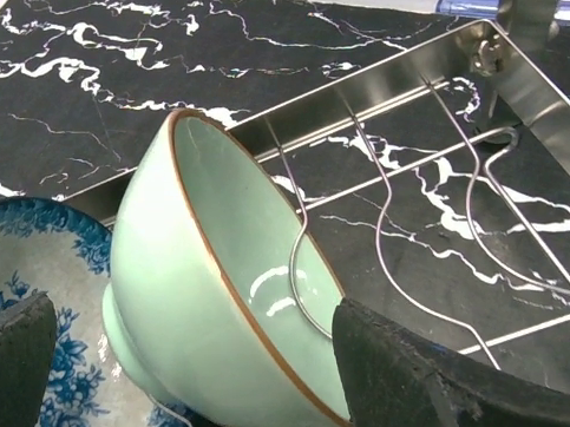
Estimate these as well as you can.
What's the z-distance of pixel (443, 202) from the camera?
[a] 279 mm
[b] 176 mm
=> [a]
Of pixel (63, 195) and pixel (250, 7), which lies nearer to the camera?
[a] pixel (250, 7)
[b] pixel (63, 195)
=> [b]
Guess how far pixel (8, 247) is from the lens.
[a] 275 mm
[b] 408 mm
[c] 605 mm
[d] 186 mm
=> [d]
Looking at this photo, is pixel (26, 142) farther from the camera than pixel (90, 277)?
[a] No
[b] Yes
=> [b]
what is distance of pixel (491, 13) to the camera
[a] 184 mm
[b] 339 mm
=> [b]
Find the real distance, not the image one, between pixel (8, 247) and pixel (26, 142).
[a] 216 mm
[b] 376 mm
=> [a]
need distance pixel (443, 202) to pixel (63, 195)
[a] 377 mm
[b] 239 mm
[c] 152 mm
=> [b]
